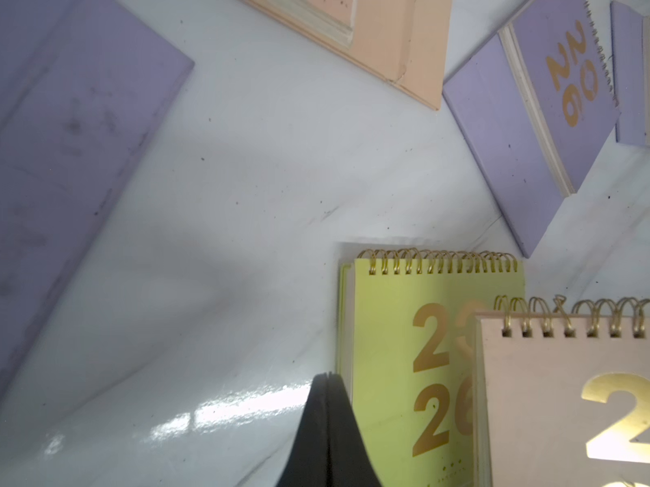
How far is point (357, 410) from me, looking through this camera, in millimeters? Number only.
133
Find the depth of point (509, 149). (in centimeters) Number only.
21.3
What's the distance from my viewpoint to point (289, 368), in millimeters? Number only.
137
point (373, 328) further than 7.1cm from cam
yes
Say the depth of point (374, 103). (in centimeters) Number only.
15.9
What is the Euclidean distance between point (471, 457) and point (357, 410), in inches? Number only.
3.7
